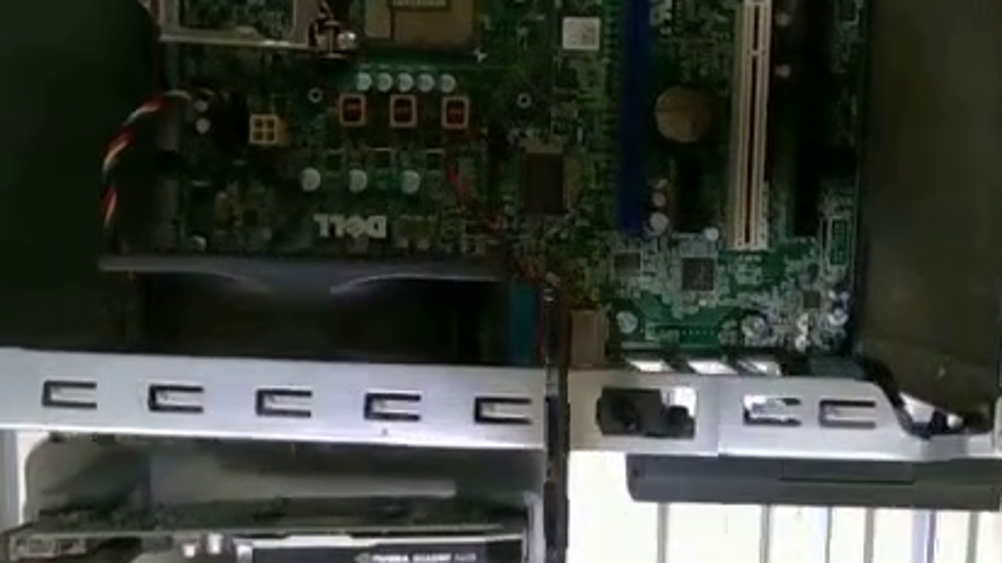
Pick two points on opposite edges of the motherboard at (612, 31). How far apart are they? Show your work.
Real size ≈ 24.7 cm
Endpoints: (151, 8), (865, 45)
Size in the image = √((865 - 151)² + (45 - 8)²) = 715 px
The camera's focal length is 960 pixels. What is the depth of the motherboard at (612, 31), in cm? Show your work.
Distance from the camera = focal length × real size / size in the image = 960 × 24.7 / 715 = 33.2 cm
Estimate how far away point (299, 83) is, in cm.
34.3
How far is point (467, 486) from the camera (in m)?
0.364
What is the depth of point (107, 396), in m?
0.193
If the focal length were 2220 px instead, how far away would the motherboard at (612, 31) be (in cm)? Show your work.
Distance from the camera = focal length × real size / size in the image = 2220 × 24.7 / 715 = 76.7 cm
